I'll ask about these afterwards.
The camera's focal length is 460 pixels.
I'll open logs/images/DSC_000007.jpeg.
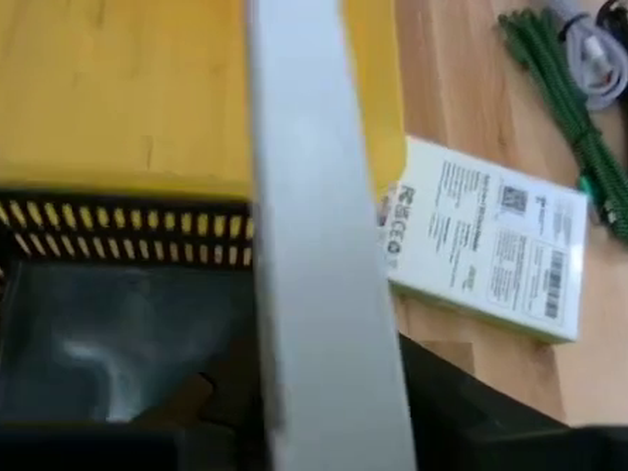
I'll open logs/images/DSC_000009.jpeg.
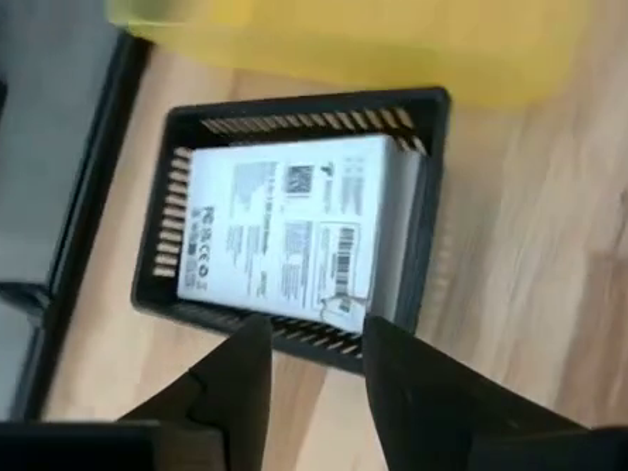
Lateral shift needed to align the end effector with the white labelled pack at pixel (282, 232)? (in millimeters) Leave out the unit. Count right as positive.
-8
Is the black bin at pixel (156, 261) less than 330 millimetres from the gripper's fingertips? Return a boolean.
True
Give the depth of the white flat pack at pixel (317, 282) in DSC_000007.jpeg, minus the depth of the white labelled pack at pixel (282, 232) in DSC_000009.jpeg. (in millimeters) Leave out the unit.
-153
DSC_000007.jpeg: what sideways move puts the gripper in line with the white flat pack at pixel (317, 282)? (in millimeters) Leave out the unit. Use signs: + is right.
-4
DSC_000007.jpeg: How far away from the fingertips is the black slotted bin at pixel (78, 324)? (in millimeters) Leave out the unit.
147
